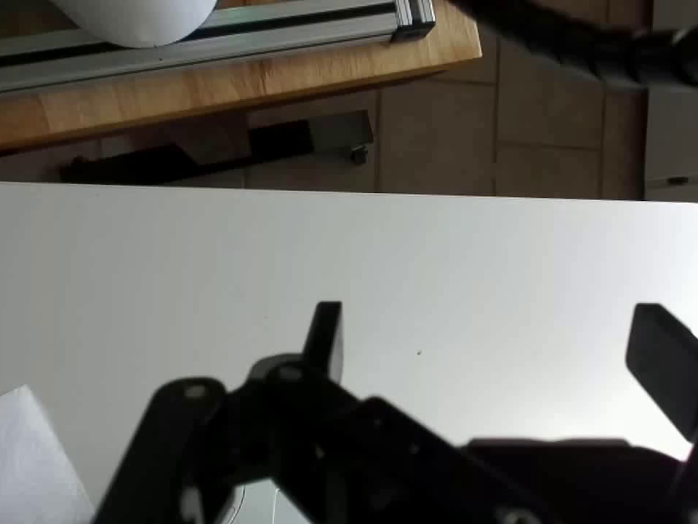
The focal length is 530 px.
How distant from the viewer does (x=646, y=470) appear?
87 millimetres

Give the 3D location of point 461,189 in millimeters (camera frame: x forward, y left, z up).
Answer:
(1315, -281, 181)

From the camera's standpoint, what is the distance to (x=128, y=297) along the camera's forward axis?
43.8 centimetres

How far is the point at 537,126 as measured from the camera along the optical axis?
1337 mm

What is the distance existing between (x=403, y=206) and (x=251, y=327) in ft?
0.54

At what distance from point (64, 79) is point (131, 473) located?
454 mm

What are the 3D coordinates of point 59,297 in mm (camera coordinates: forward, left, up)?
(431, 224, -27)

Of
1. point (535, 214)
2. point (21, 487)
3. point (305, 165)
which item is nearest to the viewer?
point (21, 487)

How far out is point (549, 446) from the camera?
94 mm

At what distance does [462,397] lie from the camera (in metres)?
0.47

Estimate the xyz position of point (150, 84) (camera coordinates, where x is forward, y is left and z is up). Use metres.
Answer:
(0.477, 0.172, 0.155)

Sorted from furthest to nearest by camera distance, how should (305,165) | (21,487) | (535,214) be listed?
1. (305,165)
2. (535,214)
3. (21,487)

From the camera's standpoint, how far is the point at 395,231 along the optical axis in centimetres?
46.5

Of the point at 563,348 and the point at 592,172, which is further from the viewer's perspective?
the point at 592,172

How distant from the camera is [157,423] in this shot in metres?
0.10

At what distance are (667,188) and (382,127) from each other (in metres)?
0.73

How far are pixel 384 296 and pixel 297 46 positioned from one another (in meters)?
0.24

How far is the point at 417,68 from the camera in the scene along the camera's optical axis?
1.693 ft

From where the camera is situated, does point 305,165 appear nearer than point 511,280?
No

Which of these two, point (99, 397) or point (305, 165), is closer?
point (99, 397)

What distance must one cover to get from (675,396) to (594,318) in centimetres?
39.0

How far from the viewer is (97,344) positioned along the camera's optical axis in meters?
0.44

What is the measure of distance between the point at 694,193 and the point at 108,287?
1290 millimetres
